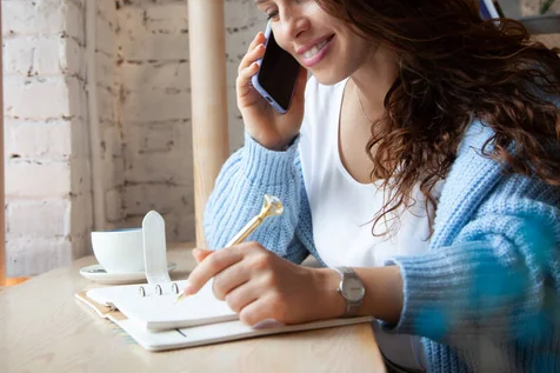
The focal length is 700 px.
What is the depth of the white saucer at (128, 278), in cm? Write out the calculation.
Endpoints: (79, 272), (174, 270)
Actual span ≈ 12.8 cm
Span in the image = sqrt((174 - 79)^2 + (272 - 270)^2) = 95 px
Depth = focal length * actual span / span in the image = 700 * 12.8 / 95 = 94.3 cm
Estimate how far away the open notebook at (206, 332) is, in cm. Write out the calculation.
Endpoints: (81, 291), (338, 326)
Actual span ≈ 22.7 cm
Span in the image = sqrt((338 - 81)^2 + (326 - 291)^2) = 259 px
Depth = focal length * actual span / span in the image = 700 * 22.7 / 259 = 61.4 cm
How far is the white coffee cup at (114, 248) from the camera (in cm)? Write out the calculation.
Endpoints: (92, 250), (143, 250)
Actual span ≈ 6.8 cm
Span in the image = 143 - 92 = 51 px
Depth = focal length * actual span / span in the image = 700 * 6.8 / 51 = 93.3 cm
